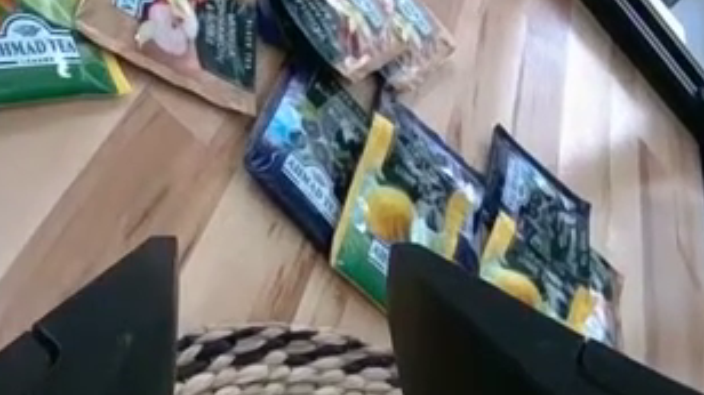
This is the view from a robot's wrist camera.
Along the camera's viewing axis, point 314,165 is 0.280m out.
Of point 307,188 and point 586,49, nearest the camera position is point 307,188.
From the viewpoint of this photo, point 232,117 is 0.264m away.
